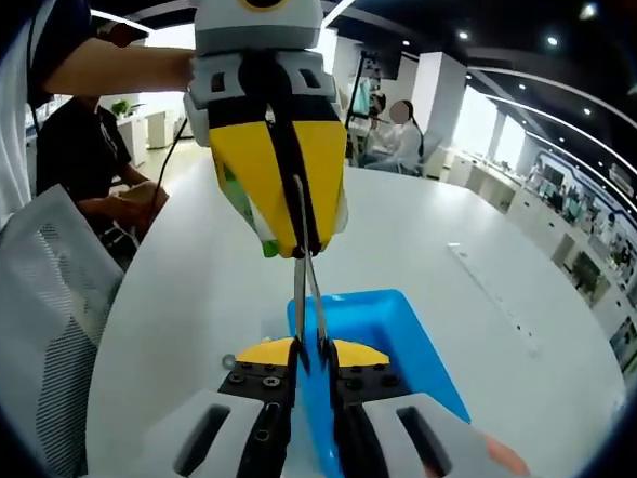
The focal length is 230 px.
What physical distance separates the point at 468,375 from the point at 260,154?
11.95 inches

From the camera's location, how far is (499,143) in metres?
3.644

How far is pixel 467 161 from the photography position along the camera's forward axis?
2368 millimetres

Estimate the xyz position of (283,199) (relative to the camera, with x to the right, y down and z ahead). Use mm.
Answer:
(-10, -12, 67)

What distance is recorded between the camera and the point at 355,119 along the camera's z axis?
195.0cm

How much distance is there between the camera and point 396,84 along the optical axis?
3.315 m

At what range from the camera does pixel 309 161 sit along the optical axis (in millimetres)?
74

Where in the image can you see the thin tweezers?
[303, 282]

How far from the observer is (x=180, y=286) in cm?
24.1

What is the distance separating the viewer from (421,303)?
0.948 ft

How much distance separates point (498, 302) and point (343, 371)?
39.4 centimetres

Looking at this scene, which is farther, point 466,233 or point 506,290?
point 466,233

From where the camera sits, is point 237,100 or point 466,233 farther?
point 466,233

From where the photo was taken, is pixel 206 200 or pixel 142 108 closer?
pixel 206 200

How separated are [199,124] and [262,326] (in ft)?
0.669

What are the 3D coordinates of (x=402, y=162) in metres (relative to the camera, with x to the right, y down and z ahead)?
(0.762, -0.686, 1.886)

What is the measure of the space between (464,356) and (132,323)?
1.300 feet

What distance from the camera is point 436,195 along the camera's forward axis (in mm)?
716
